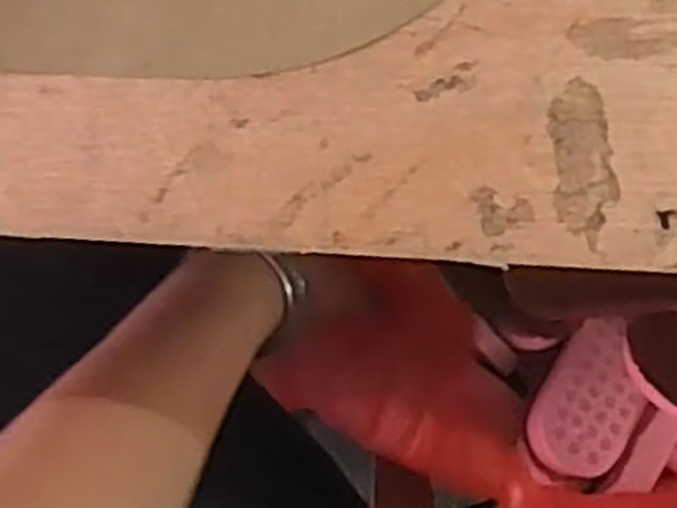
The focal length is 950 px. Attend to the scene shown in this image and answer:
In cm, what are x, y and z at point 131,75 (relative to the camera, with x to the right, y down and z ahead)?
(-5.8, -5.0, 26.1)

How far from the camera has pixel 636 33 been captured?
0.805 ft

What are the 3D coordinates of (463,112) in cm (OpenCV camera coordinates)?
(3.3, -3.8, 25.1)

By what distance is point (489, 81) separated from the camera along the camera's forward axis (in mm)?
250

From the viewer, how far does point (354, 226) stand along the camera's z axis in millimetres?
254

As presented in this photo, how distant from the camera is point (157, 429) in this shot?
14.21 inches

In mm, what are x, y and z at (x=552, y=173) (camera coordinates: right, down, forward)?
(56, -22, 248)

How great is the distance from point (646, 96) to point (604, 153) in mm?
19

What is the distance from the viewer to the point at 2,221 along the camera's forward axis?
265 mm

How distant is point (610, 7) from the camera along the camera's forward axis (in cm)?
24.7

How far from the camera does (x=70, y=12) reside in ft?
0.856

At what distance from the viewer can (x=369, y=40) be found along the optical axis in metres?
0.253

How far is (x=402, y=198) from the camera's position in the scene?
0.827 ft
